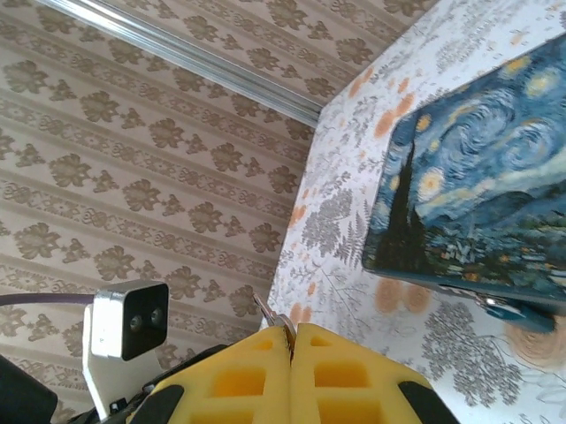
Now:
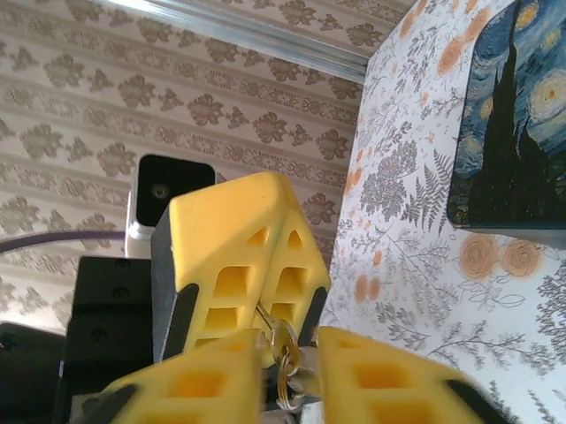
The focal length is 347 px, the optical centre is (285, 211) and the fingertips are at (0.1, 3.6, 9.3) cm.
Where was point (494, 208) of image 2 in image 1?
[391, 260]
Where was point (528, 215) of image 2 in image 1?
[409, 268]
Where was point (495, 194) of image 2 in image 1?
[392, 250]
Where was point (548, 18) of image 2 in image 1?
[434, 130]
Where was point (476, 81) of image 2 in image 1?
[390, 160]
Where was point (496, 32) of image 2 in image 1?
[406, 128]
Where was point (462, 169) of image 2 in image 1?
[375, 226]
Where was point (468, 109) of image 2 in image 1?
[383, 181]
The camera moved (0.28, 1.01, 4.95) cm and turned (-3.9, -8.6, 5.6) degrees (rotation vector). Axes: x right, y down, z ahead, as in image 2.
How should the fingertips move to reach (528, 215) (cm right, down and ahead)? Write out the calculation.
Match in image 1: (409, 268)
Lens distortion: small
With the camera's turn undone = (409, 268) rotated by (3.9, 8.6, -5.6) degrees = (474, 231)
Shift in x = 474 - 528 = -54 px
Pixels from centre = 474 - 285 = 189 px
Depth = (focal length * move right - pixels from centre * move ahead) / shift = (347 * 0.28 - 189 * 4.95) / (-54) = (97.16 - 935.55) / (-54) = -838.39 / (-54) = 15.5 cm
Right of the camera = (x - centre x) * depth / focal length = (528 - 285) * 15.5 / 347 = 10.9 cm
Down from the camera = (y - centre y) * depth / focal length = (215 - 211) * 15.5 / 347 = 0.2 cm
Offset = (right, down, depth) - fingertips = (10.9, 0.2, 15.5) - (0.1, 3.6, 9.3) = (10.8, -3.4, 6.2) cm
Between the fingers? no
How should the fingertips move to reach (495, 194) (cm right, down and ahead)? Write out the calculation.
Match in image 1: (392, 250)
Lens distortion: small
With the camera's turn undone = (392, 250) rotated by (3.9, 8.6, -5.6) degrees = (454, 214)
Shift in x = 454 - 495 = -41 px
Pixels from centre = 454 - 285 = 169 px
Depth = (focal length * move right - pixels from centre * move ahead) / shift = (347 * 0.28 - 169 * 4.95) / (-41) = (97.16 - 836.55) / (-41) = -739.39 / (-41) = 18.0 cm
Right of the camera = (x - centre x) * depth / focal length = (495 - 285) * 18.0 / 347 = 10.9 cm
Down from the camera = (y - centre y) * depth / focal length = (194 - 211) * 18.0 / 347 = -0.9 cm
Offset = (right, down, depth) - fingertips = (10.9, -0.9, 18.0) - (0.1, 3.6, 9.3) = (10.8, -4.5, 8.7) cm
Between the fingers? no
